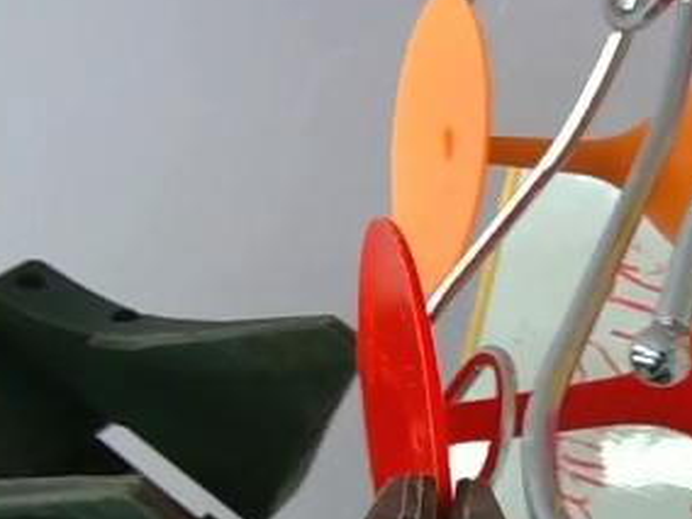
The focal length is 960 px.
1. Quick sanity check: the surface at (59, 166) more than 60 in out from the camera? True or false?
False
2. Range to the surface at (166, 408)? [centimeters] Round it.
The camera is 25 cm from the surface at (166, 408).
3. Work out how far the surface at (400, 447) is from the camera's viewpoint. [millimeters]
164 mm, roughly.
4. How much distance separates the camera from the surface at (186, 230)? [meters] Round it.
0.64 m from the camera.
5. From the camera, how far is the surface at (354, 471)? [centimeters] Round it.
The surface at (354, 471) sits about 68 cm away.
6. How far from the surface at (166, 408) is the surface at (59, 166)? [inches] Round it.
About 16 in, straight-line.
